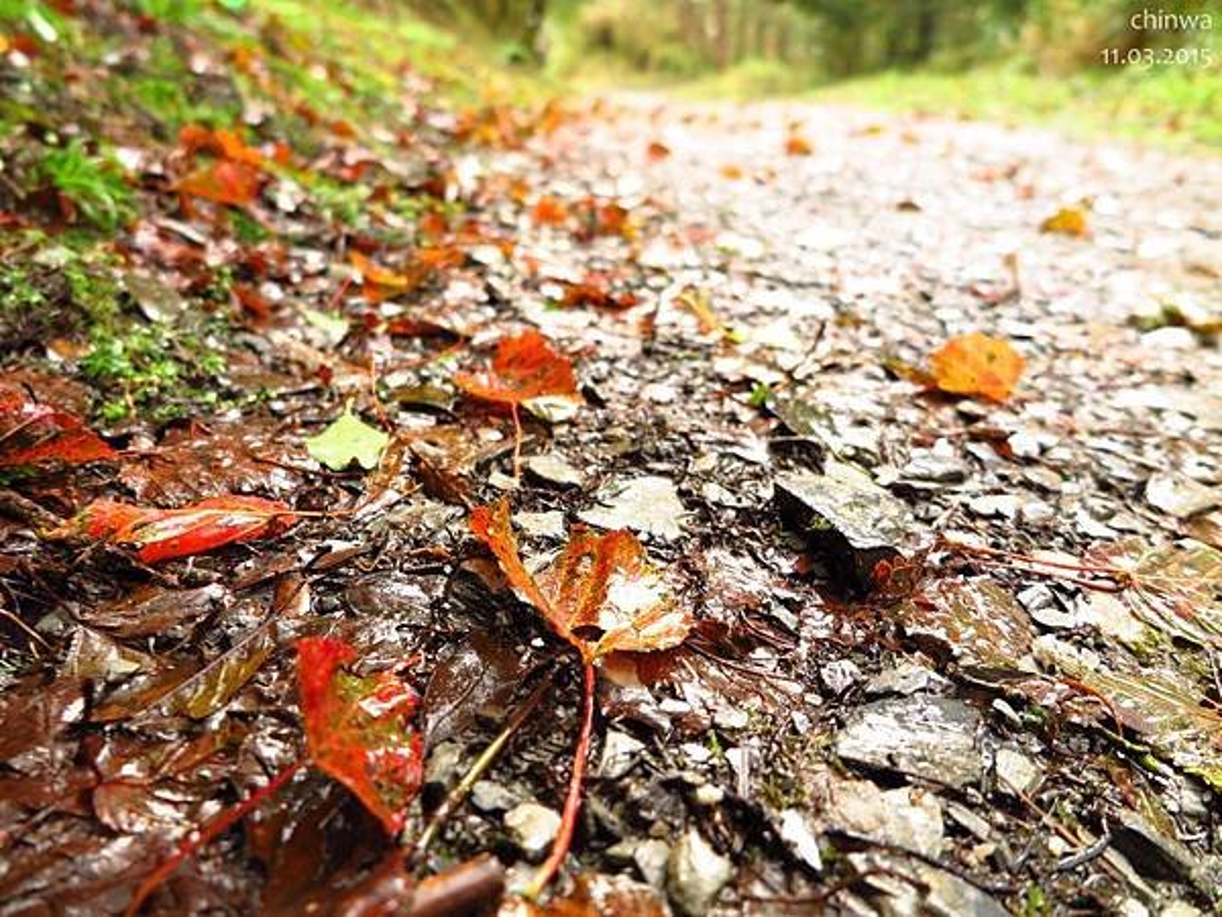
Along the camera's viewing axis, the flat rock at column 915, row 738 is 22 centimetres out.
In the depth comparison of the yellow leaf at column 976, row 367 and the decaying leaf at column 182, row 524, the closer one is the decaying leaf.
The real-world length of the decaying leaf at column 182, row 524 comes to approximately 7 centimetres.
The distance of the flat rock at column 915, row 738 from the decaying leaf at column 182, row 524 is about 21 centimetres.
